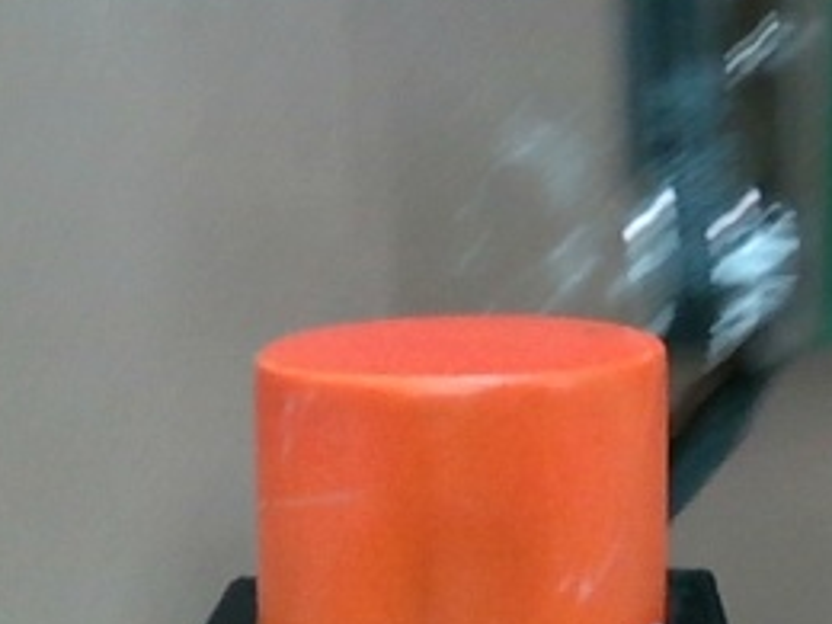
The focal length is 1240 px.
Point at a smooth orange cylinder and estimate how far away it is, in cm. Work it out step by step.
Pixel: (459, 468)
Opposite edges: (261, 622), (664, 619)
Size in pixels = sqrt((664 - 261)^2 + (622 - 619)^2) = 403 px
True size: about 4.1 cm
Distance = focal length * true size / size in pixels = 1240 * 4.1 / 403 = 12.6 cm
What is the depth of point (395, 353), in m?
0.13
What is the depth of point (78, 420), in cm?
23.7
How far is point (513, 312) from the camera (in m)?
0.25
